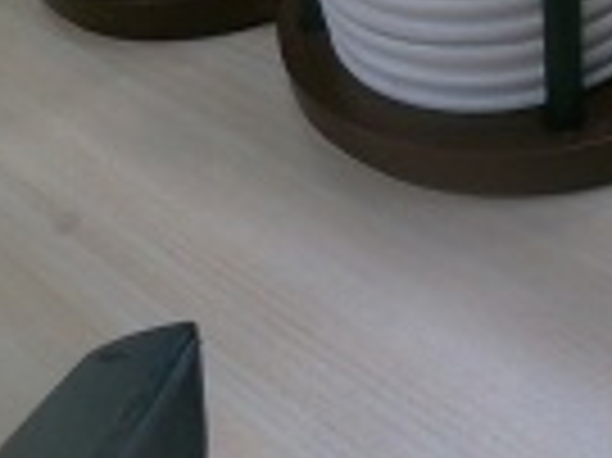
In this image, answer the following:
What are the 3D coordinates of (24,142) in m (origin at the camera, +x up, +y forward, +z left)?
(0.019, 0.232, 0.062)

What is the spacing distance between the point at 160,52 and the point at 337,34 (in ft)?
0.20

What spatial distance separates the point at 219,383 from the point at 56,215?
6.2 centimetres

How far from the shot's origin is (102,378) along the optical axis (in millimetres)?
82

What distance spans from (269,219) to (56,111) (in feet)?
0.23

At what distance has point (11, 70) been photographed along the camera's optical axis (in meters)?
0.25

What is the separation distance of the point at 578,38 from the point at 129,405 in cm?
11.5

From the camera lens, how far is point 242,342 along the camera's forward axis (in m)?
0.18

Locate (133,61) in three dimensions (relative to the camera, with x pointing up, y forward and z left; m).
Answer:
(0.039, 0.244, 0.040)

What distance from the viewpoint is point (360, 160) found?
20.0 cm

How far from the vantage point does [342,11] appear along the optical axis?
18.9cm

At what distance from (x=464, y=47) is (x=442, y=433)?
0.07 m

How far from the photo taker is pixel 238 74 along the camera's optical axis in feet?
0.76

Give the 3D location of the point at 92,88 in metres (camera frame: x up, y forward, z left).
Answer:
(0.032, 0.240, 0.048)

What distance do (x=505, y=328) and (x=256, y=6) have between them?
0.11m

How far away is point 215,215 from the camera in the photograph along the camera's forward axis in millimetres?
201

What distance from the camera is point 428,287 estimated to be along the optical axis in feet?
0.57

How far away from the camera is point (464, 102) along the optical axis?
0.18 metres
